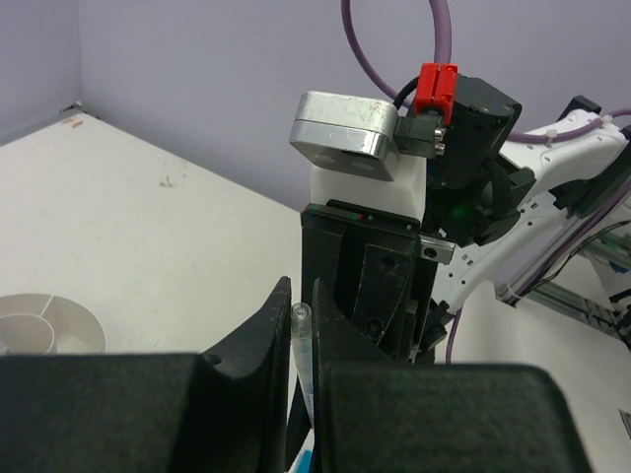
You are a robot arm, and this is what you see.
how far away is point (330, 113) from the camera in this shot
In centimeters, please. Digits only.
15.3
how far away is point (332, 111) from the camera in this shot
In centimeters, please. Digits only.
15.3
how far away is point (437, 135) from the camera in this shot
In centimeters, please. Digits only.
15.2
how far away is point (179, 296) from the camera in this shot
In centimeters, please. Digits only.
56.6
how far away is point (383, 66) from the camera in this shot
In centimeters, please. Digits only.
65.6
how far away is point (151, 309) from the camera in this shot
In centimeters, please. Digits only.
53.4
